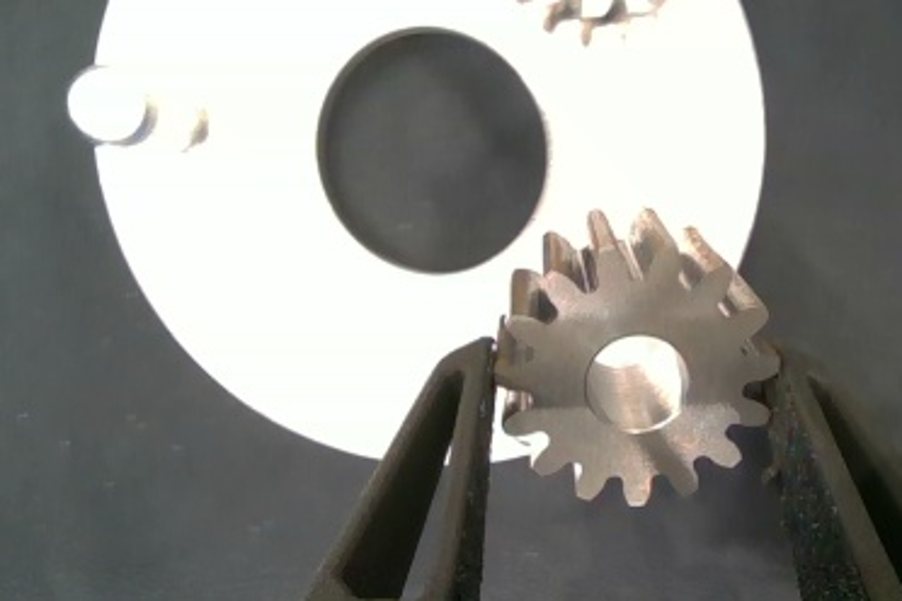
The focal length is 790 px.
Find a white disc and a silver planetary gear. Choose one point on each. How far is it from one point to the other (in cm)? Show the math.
White disc: at (248, 245), depth ≈ 16.5 cm
Silver planetary gear: at (634, 393), depth ≈ 11.6 cm
Gap in the image plane ≈ 8.3 cm
Depth gap = 16.5 - 11.6 = 4.9 cm
Distance = sqrt(gap in the image plane^2 + depth gap^2) = sqrt(8.3^2 + 4.9^2) = 9.6 cm
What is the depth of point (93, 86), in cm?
13.7
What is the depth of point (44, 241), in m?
0.170
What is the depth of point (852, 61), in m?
0.170
